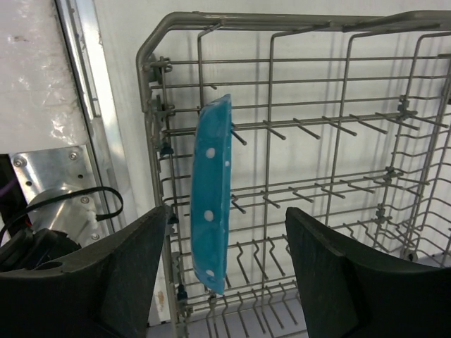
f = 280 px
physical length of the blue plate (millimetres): 163
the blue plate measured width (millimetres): 29
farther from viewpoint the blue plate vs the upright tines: upright tines
